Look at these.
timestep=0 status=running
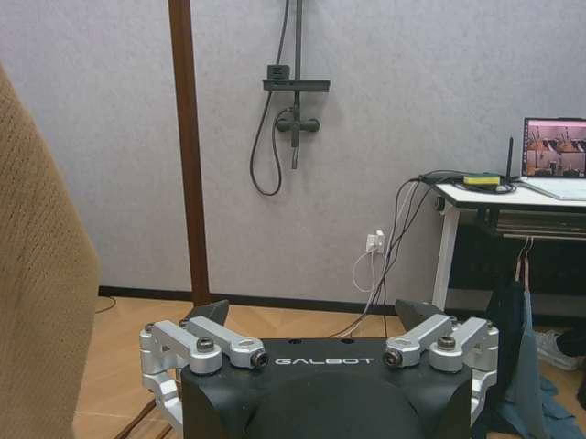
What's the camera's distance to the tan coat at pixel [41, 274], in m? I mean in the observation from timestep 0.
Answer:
approx. 0.32 m
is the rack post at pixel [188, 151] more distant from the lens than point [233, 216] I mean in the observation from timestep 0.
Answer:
no
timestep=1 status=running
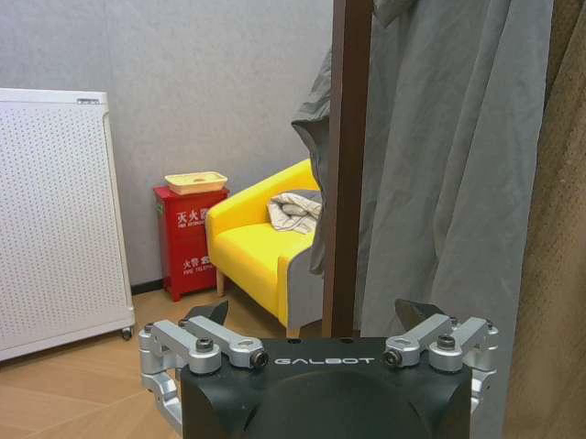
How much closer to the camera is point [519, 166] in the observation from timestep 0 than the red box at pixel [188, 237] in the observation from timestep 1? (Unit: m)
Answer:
0.29 m
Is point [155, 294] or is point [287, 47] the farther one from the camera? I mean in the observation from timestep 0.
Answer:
point [155, 294]
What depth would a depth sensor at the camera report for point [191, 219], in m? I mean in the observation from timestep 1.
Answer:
approx. 1.83 m
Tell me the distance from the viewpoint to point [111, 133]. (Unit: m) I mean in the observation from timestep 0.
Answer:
approx. 1.73 m
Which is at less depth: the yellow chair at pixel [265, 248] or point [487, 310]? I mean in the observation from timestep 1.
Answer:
point [487, 310]
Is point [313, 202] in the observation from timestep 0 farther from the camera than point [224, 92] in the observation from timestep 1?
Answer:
no
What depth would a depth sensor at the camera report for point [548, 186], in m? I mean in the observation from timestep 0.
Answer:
approx. 1.29 m
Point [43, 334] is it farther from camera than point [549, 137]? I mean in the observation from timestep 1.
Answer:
yes
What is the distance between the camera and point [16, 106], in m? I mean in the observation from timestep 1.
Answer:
approx. 1.22 m
